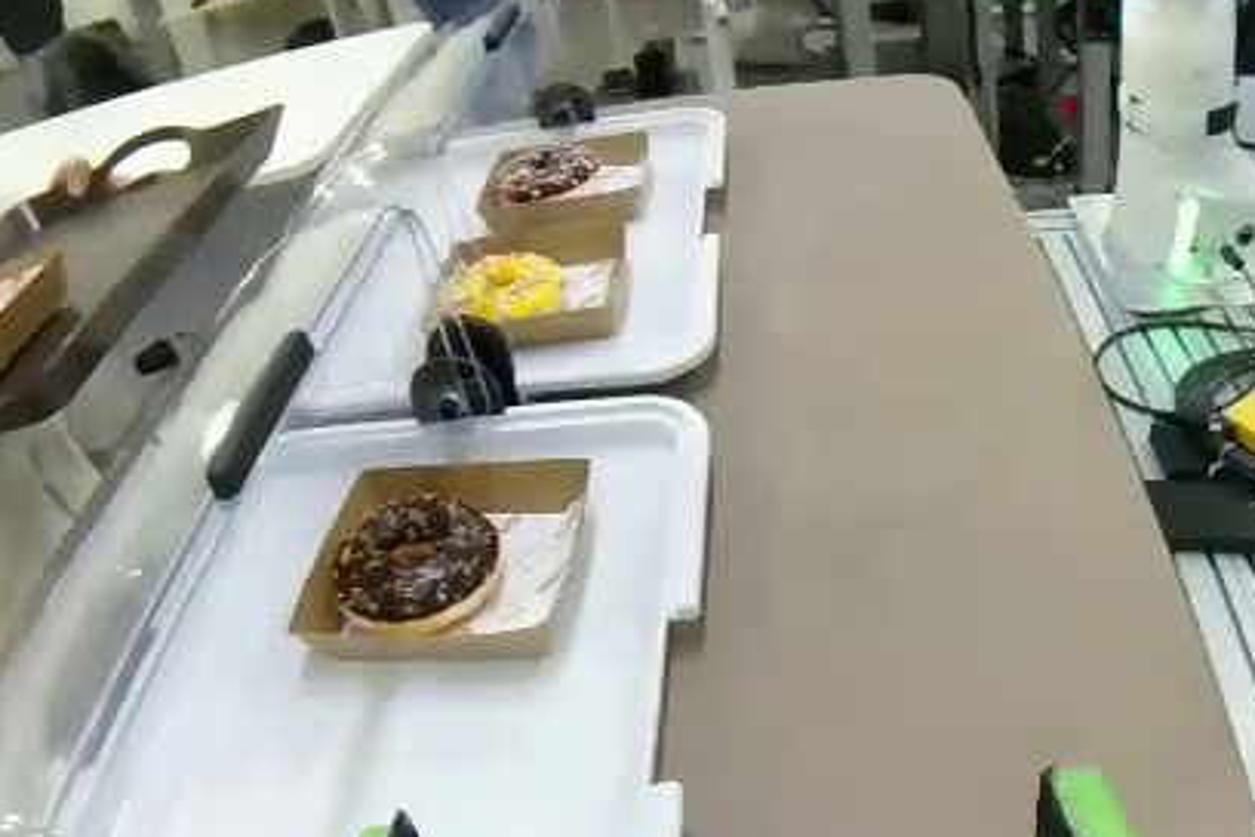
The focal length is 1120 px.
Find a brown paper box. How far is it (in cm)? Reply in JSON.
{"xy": [521, 487], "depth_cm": 62.8}
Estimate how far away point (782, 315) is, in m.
0.760
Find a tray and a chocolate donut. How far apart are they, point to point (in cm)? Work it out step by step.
Tray: at (253, 749), depth: about 53.2 cm
Chocolate donut: at (419, 558), depth: about 57.5 cm
Difference across the image: about 12.4 cm
Depth difference = 57.5 - 53.2 = 4.3 cm
Total distance = sqrt(difference across the image^2 + depth difference^2) = sqrt(12.4^2 + 4.3^2) = 13.1 cm
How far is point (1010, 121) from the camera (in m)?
2.701
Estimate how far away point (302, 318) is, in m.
0.469
